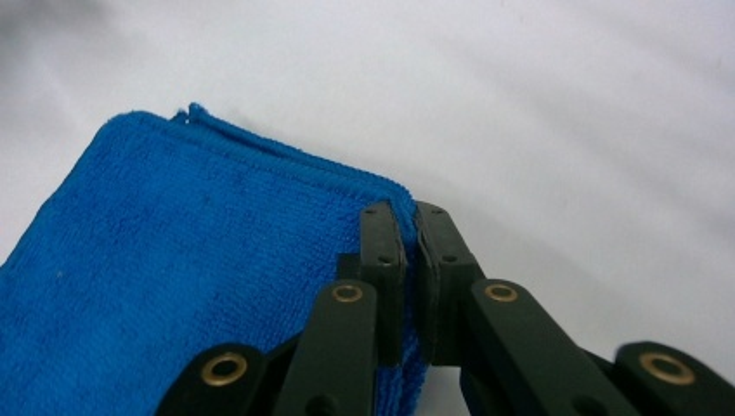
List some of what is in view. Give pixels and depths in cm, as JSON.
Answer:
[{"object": "cloth", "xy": [217, 278], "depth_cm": 11.1}]

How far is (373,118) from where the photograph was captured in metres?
0.17

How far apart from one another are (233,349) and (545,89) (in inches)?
6.50

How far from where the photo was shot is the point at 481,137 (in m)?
0.16

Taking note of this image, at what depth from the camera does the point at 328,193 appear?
0.11 meters

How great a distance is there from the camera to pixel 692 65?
16.2 centimetres

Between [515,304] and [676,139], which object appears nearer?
[515,304]

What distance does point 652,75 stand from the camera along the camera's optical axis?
16.3 cm

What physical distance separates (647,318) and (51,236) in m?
0.21

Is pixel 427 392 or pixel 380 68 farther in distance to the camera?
pixel 380 68

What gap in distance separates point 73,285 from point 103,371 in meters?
0.04

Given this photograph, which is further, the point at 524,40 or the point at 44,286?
the point at 524,40

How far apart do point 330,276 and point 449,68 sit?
0.13m

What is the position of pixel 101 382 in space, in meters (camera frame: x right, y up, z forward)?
(-0.069, -0.046, 0.097)

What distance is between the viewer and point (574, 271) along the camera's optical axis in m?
0.13

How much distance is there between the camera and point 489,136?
16.0 centimetres

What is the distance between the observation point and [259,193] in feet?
0.40

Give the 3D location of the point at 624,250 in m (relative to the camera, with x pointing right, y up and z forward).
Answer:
(0.091, -0.015, 0.132)
